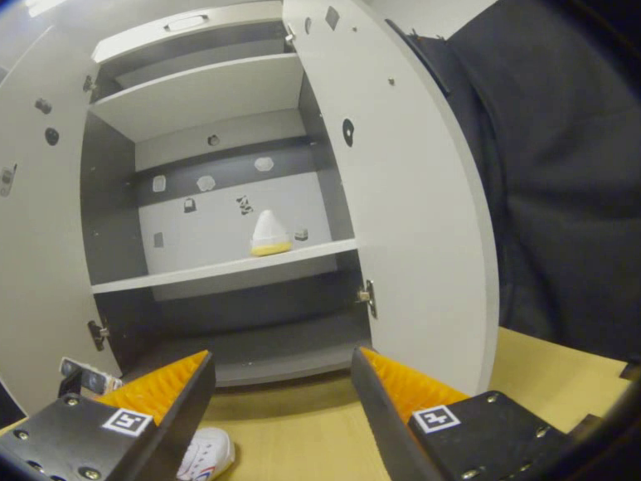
- Compute the depth of the spot at pixel [255, 350] in camera coordinates. [cm]
= 45
- How do the spot at pixel [56, 269] and the spot at pixel [448, 350] compare, which is closer to the camera?
= spot at pixel [448, 350]
- Estimate the real-world distance between the spot at pixel [56, 269] and the spot at pixel [458, 129]. [cm]
= 51
- If I'm looking through this camera, how far away is the spot at pixel [163, 118], in cm?
= 53
- Looking at this photo, is the spot at pixel [259, 226] farther from the camera than the spot at pixel [458, 129]? Write 1 for yes and 0 for no.
= 1
- Work out how far the spot at pixel [163, 118] is from the spot at pixel [448, 350]. [cm]
= 77
- Give me the depth of the spot at pixel [135, 250]. [cm]
= 54
- What's the distance between the spot at pixel [255, 350] and the spot at pixel [135, 250], in cm?
= 41
